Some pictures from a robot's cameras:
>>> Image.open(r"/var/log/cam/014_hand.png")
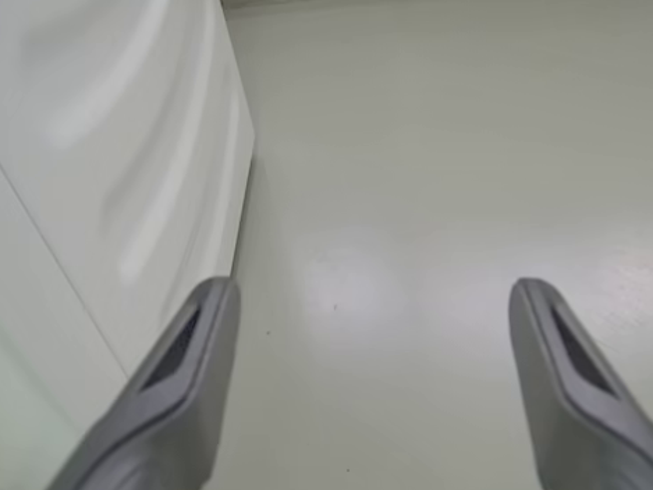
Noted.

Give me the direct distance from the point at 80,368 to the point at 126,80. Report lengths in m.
0.178 m.

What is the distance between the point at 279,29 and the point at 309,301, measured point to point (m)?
0.516 m.

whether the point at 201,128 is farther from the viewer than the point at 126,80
Yes.

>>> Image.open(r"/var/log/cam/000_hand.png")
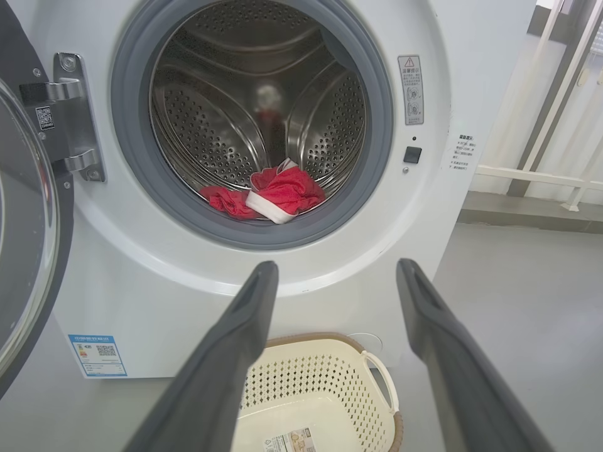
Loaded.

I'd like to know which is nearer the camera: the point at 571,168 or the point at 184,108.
The point at 184,108.

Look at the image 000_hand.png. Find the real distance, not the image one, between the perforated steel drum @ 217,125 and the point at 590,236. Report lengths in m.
1.830 m.

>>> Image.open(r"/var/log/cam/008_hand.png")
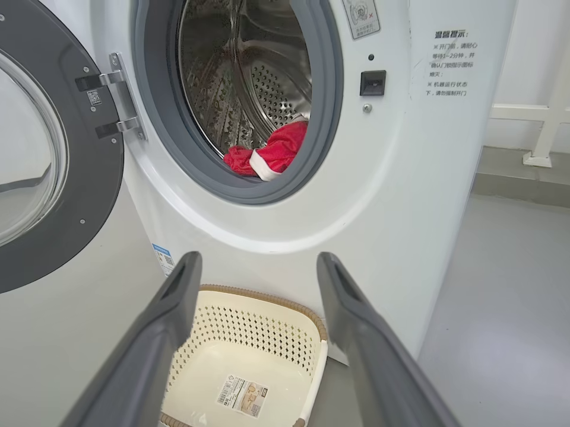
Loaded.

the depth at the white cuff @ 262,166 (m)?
0.491 m.

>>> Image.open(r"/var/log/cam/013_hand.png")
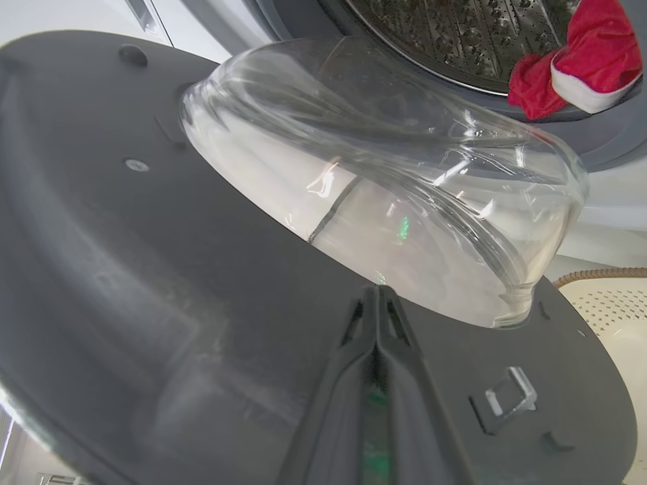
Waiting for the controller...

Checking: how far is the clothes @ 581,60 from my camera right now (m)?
0.263 m.

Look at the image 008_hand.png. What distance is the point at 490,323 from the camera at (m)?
0.610 m.

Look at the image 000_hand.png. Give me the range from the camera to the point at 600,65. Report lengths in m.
1.201 m.

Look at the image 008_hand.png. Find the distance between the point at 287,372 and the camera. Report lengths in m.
0.527 m.

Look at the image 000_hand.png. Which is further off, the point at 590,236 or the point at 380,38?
The point at 590,236.

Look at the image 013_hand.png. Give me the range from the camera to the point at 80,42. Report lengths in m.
0.179 m.

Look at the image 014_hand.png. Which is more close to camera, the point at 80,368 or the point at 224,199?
The point at 80,368.

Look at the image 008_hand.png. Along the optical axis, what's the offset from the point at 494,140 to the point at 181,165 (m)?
-0.670 m.

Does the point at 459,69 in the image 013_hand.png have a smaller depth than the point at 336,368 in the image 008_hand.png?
Yes.

